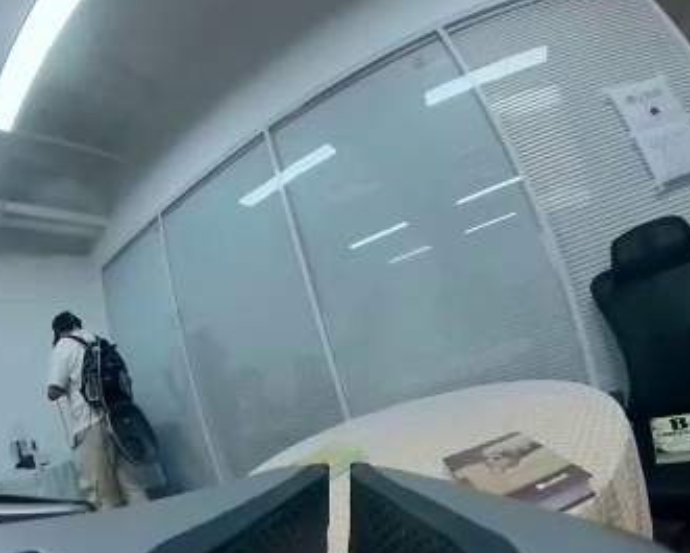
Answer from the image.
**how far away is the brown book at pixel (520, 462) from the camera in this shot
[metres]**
Approximately 0.408 m.

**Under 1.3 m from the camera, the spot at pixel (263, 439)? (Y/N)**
N

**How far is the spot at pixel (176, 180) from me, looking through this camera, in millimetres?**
Roughly 2109 mm from the viewpoint.

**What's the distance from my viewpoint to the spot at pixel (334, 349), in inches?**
Maybe 58.8 in.

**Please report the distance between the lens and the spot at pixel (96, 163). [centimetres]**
254.4 cm.

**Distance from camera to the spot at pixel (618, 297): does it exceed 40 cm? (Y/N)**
Y

